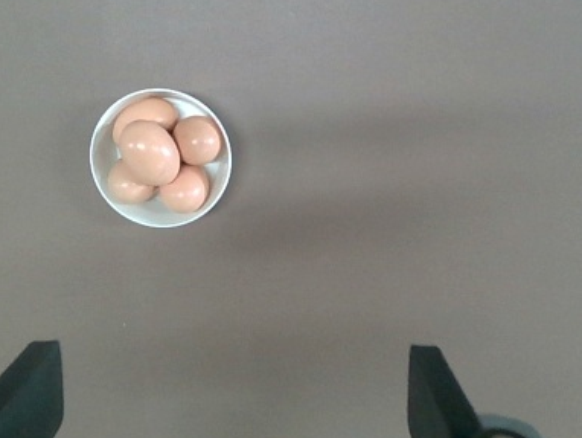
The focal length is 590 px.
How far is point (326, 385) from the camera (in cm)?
58.3
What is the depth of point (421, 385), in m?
0.134
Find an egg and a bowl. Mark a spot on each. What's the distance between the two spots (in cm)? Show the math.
Egg: at (150, 153), depth ≈ 47.7 cm
Bowl: at (153, 214), depth ≈ 51.1 cm
Gap across the image ≈ 5.4 cm
Depth gap = 51.1 - 47.7 = 3.4 cm
Total distance = √(gap across the image² + depth gap²) = √(5.4² + 3.4²) = 6.4 cm
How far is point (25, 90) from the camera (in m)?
0.529
